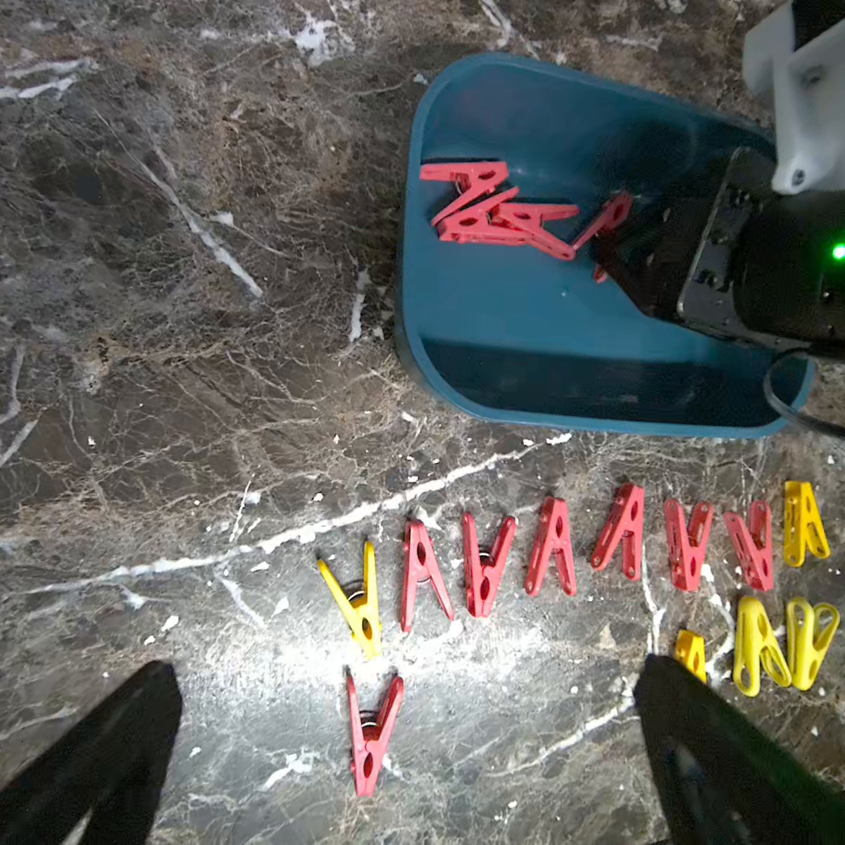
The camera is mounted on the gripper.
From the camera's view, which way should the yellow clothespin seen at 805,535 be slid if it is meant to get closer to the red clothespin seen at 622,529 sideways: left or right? Left
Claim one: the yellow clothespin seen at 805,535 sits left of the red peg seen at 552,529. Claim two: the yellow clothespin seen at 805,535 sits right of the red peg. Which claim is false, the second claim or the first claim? The first claim
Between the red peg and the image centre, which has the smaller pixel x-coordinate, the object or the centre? The centre
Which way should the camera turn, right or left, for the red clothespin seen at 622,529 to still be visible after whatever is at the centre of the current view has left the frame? Right
